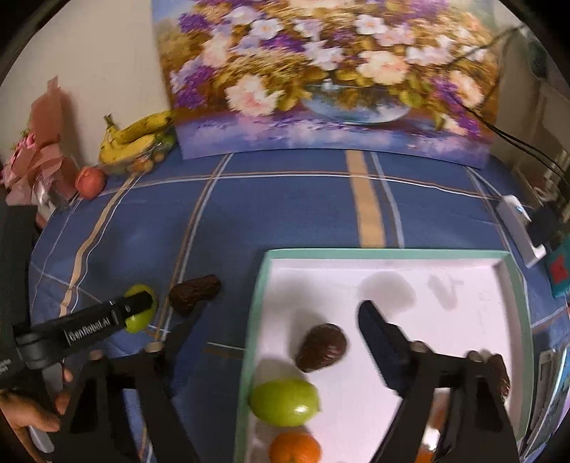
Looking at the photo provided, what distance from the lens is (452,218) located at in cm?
22.3

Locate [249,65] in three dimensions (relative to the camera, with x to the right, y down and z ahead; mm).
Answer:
(-51, -264, 239)

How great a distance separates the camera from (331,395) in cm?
14.3

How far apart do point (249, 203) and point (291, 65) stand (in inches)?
8.43

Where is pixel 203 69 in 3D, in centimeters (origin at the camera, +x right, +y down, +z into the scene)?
(-12.5, -27.3, 24.4)

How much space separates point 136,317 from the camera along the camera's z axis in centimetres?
17.1

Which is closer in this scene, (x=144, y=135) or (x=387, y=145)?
(x=387, y=145)

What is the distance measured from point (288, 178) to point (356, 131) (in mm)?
136

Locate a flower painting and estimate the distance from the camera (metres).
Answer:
(320,78), 0.244 metres

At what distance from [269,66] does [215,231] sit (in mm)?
251

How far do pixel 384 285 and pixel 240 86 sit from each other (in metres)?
0.332

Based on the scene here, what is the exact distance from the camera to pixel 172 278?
0.726 ft

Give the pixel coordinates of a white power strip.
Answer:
(523, 224)

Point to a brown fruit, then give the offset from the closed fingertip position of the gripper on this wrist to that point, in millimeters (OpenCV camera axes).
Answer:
[322, 347], offset (26, 37, 14)

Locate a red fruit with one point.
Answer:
[91, 182]

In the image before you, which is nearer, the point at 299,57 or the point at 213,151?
the point at 299,57

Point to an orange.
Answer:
(294, 448)

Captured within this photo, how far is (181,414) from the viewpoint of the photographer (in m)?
0.140

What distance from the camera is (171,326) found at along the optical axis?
0.191 meters

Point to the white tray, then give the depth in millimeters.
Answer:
[392, 253], 182 millimeters

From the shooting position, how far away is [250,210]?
0.262m

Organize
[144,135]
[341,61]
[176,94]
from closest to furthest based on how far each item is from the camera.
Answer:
[341,61], [176,94], [144,135]

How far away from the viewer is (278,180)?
0.945ft
